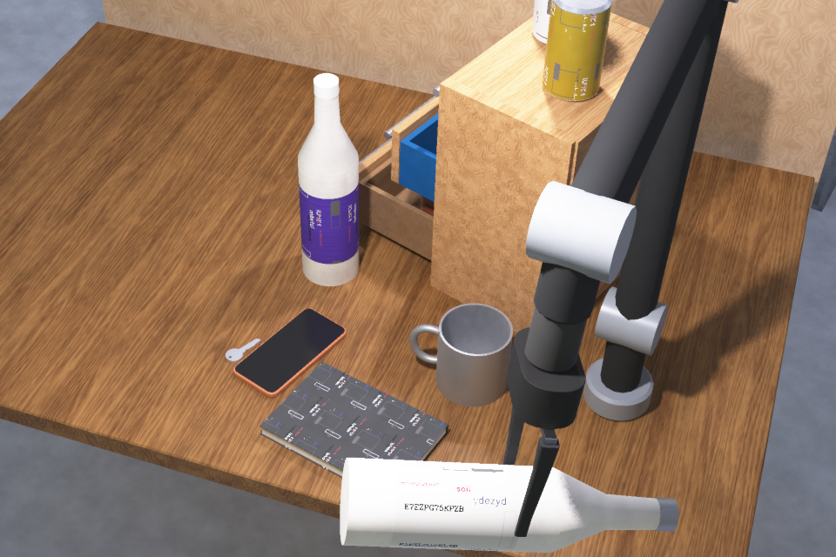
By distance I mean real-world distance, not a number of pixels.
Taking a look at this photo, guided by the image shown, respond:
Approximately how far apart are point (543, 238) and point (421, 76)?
3.767ft

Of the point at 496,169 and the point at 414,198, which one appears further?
the point at 414,198

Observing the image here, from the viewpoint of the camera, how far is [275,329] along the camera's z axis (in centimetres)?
165.2

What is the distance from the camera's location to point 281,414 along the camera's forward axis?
152.7 cm

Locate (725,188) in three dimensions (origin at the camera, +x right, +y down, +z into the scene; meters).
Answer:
(0.449, -0.132, 1.888)

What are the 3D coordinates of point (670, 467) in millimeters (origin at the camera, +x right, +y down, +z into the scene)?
(294, 220, 1505)

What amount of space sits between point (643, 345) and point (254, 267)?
1.815 feet

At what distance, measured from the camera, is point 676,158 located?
52.27 inches

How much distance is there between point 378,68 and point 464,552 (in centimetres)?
93.1

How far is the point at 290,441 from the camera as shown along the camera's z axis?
149.8 cm

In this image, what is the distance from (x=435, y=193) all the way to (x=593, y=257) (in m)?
0.66

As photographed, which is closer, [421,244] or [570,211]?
[570,211]

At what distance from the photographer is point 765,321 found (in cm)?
168.7

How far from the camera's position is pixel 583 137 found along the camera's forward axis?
143.1 cm

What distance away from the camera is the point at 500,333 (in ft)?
5.17

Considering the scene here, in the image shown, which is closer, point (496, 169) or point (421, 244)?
point (496, 169)

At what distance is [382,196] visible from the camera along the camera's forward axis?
1.72 metres
